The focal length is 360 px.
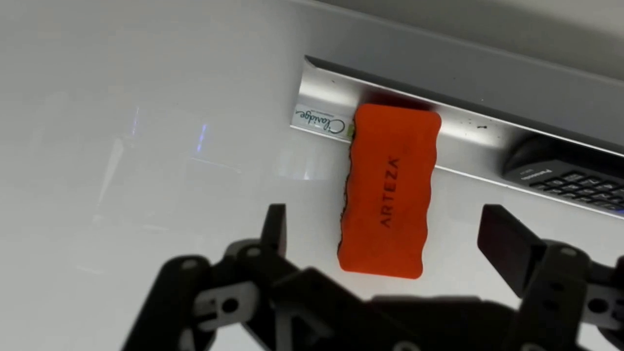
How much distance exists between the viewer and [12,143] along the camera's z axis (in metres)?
0.279

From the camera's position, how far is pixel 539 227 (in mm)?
287

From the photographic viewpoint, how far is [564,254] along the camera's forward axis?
0.112 meters

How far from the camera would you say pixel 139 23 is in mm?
262

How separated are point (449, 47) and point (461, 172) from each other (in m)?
0.090

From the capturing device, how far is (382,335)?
0.073m

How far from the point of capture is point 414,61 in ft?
0.828

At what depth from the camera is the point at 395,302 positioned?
3.77 inches

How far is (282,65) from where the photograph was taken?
10.36 inches

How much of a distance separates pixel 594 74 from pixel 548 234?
0.409 ft

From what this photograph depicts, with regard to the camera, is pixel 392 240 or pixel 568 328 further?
pixel 392 240

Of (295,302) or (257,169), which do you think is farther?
(257,169)

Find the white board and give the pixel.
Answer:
(160,253)

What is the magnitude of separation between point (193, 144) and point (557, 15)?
0.272 meters

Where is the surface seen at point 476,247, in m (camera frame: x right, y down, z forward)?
(0.133, 0.059, 0.291)

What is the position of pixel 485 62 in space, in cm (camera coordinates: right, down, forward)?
(12.2, -8.0, 25.3)

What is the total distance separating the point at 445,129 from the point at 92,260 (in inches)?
11.86

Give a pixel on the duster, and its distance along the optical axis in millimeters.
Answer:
(390,190), 235 millimeters
